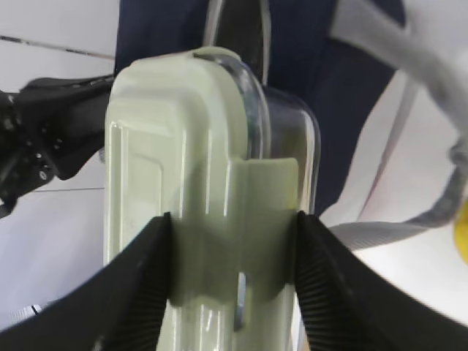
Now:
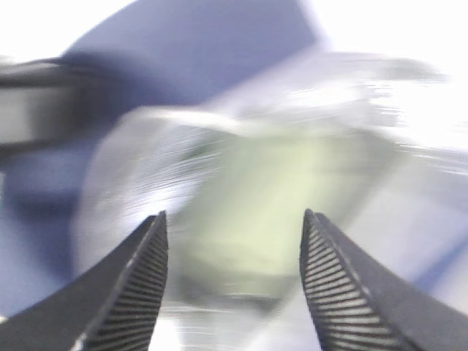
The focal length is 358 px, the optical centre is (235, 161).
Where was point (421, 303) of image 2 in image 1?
on the gripper
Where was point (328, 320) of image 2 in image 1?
on the gripper
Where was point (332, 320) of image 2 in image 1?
on the gripper
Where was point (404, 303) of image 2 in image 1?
on the gripper
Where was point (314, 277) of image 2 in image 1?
on the gripper
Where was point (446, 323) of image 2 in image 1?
on the gripper
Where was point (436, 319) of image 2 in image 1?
on the gripper
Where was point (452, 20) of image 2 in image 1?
out of view
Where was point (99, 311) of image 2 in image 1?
on the gripper
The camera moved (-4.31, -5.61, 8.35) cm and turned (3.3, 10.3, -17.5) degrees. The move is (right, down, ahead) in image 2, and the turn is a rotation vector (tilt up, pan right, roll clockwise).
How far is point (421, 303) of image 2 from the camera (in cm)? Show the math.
Same point in image 1: it moves with the camera, so can't triangulate
Estimated depth ~ 7.0 cm
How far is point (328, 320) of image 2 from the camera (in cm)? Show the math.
Same point in image 1: it moves with the camera, so can't triangulate
Estimated depth ~ 9.4 cm
